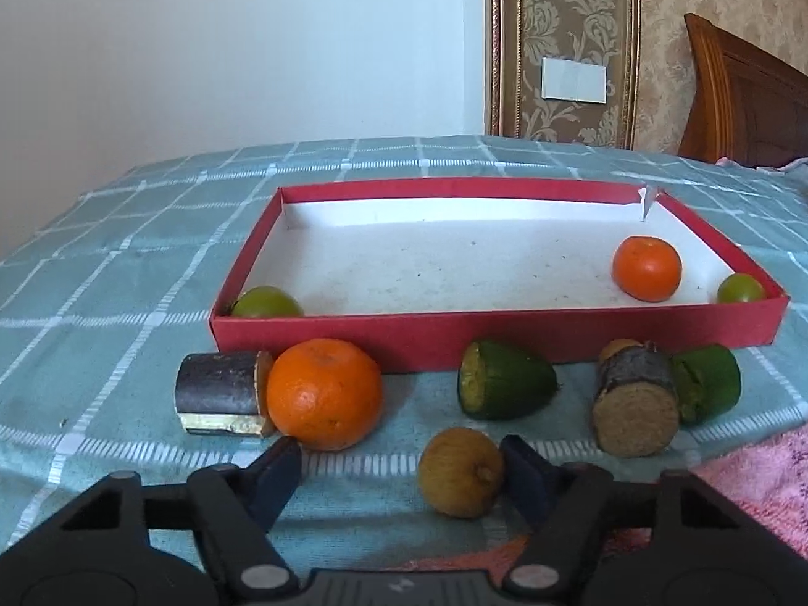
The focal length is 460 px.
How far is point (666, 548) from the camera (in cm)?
6.0
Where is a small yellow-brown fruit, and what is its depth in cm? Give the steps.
Location: (459, 476)
Edge pixels: (419, 462), (502, 483)
Apparent size = √((502 − 419)² + (483 − 462)²) = 86 px
Actual size ≈ 2.6 cm
Depth = focal length × actual size ÷ apparent size = 460 × 2.6 ÷ 86 = 13.9 cm
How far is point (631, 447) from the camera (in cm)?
15.3
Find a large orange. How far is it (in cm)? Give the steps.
Location: (325, 386)
Edge pixels: (266, 394), (382, 394)
Apparent size = 382 − 266 = 116 px
Actual size ≈ 4.1 cm
Depth = focal length × actual size ÷ apparent size = 460 × 4.1 ÷ 116 = 16.3 cm
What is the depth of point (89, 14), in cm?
53.9
